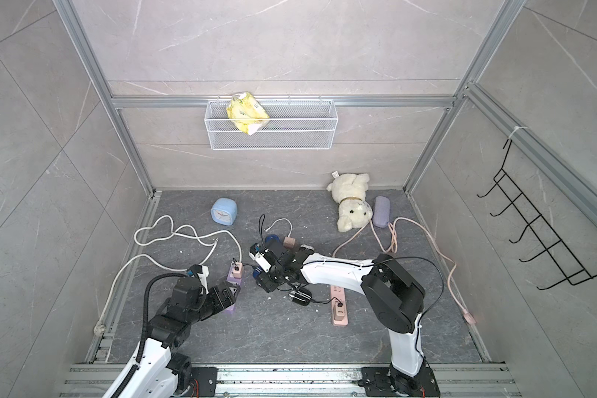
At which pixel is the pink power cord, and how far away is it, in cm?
(469, 316), 89.2 cm
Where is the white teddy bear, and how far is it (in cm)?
(355, 210), 104.8 cm
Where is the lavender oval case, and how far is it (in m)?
(381, 216), 1.096 m
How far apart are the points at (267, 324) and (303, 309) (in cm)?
12.6
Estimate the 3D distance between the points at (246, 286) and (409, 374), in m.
0.519
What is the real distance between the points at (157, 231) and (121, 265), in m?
0.183
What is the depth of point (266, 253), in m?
0.739
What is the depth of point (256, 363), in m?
0.787
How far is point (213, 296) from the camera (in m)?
0.726
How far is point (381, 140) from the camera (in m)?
1.083
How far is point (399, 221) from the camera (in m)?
1.109
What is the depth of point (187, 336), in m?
0.618
